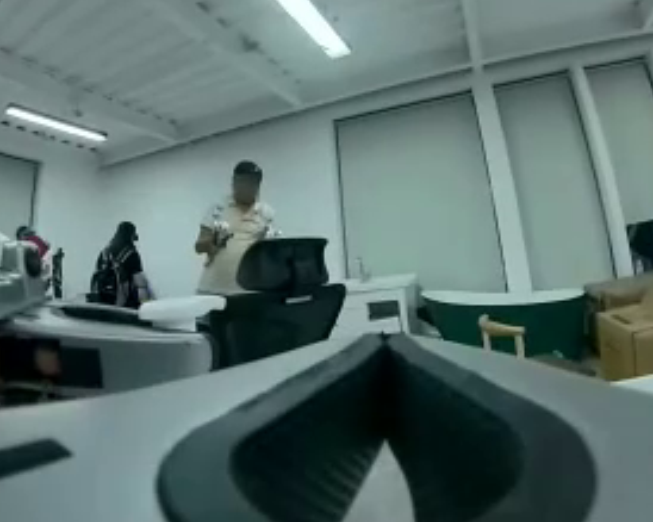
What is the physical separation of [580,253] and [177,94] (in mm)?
4484

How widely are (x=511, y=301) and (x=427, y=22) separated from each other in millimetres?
2412

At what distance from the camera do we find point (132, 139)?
494.2cm

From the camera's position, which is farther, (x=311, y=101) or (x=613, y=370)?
(x=311, y=101)

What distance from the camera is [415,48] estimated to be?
2.93 meters

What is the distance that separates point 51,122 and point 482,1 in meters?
4.57

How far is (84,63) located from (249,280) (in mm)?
3248

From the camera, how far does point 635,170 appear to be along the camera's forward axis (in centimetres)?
254.6

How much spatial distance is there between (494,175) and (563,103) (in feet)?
3.40

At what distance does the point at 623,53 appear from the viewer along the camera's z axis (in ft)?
7.73

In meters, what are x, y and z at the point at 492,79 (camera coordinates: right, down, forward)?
(1.648, -1.758, 3.013)

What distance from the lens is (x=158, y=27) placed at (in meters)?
2.45

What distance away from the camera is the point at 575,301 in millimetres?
2305

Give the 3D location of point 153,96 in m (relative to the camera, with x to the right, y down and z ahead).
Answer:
(-2.023, -1.747, 3.663)

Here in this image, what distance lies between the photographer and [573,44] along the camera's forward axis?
7.862 feet

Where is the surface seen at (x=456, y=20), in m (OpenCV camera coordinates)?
(1.088, -2.024, 2.464)

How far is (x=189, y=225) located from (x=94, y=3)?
2955 mm

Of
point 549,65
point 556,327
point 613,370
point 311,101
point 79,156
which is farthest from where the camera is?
point 79,156

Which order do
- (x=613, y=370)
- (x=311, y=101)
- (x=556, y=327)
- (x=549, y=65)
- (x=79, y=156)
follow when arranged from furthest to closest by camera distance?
1. (x=79, y=156)
2. (x=311, y=101)
3. (x=549, y=65)
4. (x=556, y=327)
5. (x=613, y=370)

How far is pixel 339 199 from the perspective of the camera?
379.8 centimetres

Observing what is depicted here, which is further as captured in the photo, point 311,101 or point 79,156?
point 79,156

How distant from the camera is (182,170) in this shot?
4.74 metres

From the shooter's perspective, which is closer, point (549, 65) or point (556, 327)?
point (556, 327)
